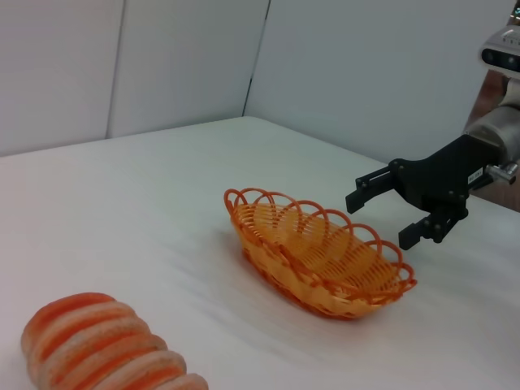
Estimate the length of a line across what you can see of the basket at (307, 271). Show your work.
True span ≈ 15.6 cm
Edge pixels: (228, 212), (397, 298)
Span in the image = √((397 - 228)² + (298 - 212)²) = 190 px
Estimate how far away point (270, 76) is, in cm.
90.6
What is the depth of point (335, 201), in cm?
61.2
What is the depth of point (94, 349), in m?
0.231
